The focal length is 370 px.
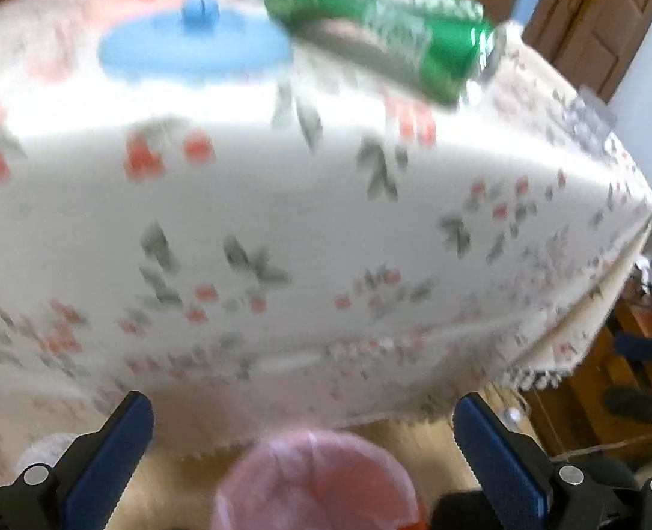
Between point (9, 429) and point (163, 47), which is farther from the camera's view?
point (9, 429)

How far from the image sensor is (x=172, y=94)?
11.4 cm

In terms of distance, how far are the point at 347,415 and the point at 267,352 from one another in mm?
281

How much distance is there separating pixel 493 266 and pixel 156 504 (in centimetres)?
73.0

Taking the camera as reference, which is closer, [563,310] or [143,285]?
[143,285]

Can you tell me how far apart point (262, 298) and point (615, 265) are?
0.429 meters

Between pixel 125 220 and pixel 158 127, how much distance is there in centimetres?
4.4

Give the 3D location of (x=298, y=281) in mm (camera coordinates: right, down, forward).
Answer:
(-15, 9, 206)

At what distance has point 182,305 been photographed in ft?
0.623

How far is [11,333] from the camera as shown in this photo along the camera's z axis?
157mm

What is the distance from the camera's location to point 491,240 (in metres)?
0.234

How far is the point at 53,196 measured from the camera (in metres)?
0.112

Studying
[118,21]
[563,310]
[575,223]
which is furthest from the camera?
[563,310]

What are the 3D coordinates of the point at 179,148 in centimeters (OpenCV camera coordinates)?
(-5.1, -4.2, 12.0)

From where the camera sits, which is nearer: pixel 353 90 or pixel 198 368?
pixel 353 90

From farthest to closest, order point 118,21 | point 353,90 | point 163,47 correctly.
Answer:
1. point 118,21
2. point 353,90
3. point 163,47

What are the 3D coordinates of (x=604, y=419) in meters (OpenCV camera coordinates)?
(0.717, 0.364, 0.676)

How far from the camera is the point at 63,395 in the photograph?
23.0 cm

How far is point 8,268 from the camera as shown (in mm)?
125

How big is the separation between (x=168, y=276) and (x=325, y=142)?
3.84 inches

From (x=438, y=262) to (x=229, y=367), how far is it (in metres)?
0.173

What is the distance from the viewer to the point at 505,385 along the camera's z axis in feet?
1.765

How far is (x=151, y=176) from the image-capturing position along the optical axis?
0.124m
